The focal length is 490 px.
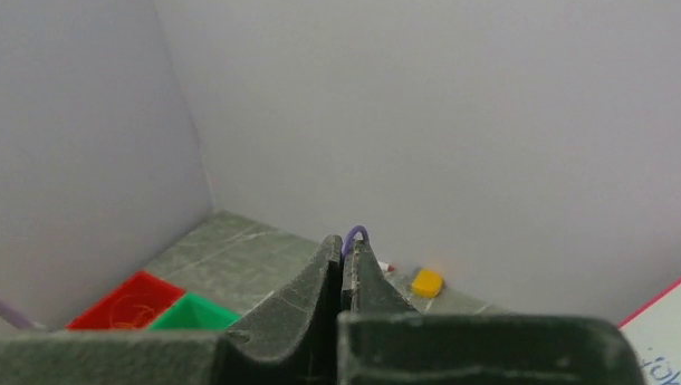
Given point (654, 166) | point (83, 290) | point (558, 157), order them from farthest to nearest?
point (83, 290) → point (558, 157) → point (654, 166)

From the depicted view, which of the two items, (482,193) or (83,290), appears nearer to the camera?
(482,193)

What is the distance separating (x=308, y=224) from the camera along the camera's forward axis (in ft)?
3.175

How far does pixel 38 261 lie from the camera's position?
0.831 m

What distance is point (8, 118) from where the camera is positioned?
74.4 centimetres

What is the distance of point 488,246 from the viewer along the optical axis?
73.7 centimetres

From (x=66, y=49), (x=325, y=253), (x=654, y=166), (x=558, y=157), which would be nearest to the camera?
(x=325, y=253)

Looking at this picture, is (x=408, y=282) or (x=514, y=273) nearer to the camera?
(x=514, y=273)

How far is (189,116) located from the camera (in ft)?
3.348

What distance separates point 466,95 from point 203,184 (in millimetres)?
668

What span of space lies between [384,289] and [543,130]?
56.3 centimetres

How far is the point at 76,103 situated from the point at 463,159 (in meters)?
0.637

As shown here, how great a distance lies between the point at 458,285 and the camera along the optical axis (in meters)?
0.812

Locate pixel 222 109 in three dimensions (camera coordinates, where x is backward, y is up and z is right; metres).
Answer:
(-0.948, 0.160, -0.226)

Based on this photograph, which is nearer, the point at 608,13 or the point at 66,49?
the point at 608,13

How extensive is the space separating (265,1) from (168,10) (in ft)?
0.800

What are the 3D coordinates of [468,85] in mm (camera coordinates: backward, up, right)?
(-622, 140, 167)

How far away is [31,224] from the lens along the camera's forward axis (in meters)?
0.809

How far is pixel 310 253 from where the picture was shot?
945mm

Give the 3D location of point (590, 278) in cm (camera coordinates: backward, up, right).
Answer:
(-65.9, -12.1, 35.0)

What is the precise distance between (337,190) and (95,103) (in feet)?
1.447

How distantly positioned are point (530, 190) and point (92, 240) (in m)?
0.760

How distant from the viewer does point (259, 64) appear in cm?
82.4
